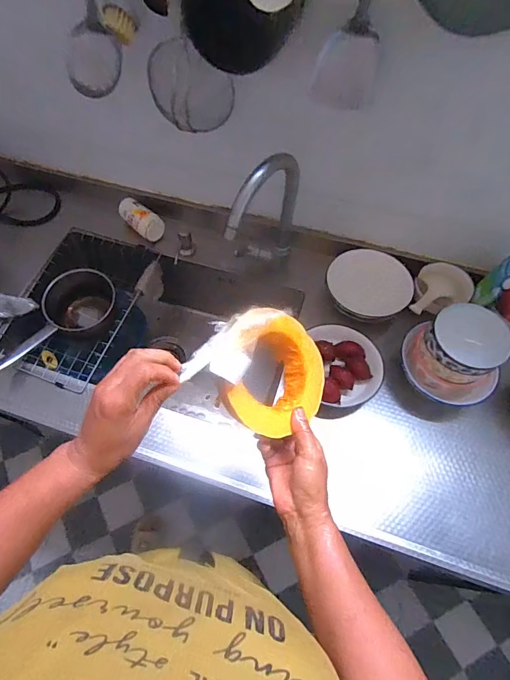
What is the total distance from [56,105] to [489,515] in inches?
49.78

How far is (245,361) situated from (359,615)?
268mm

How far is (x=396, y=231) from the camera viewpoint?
89.7 cm

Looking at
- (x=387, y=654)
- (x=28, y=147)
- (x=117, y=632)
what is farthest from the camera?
(x=28, y=147)

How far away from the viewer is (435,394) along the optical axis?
2.590ft

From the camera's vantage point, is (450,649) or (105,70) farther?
(450,649)

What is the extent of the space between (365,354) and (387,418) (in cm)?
13.8

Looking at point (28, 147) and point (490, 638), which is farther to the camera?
point (490, 638)

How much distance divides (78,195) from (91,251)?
0.203 meters

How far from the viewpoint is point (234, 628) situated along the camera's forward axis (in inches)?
10.67

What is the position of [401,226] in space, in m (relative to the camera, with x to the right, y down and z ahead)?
(0.299, -0.231, 0.891)

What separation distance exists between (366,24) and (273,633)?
703 millimetres

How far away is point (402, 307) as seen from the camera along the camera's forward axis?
847 millimetres

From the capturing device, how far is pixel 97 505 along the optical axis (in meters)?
1.321

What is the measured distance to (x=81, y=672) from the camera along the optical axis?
0.199m

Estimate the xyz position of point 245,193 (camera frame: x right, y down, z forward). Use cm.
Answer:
(-2.0, -21.5, 60.7)

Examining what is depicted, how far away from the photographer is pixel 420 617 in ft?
3.992

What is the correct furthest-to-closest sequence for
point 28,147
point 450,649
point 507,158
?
point 450,649 > point 28,147 > point 507,158

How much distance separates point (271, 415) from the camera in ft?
1.446

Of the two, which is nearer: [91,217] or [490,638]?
[91,217]

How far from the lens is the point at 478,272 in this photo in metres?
0.886

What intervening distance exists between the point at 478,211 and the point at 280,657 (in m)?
0.852

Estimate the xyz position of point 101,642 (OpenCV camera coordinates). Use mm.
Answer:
(-99, 193, 220)
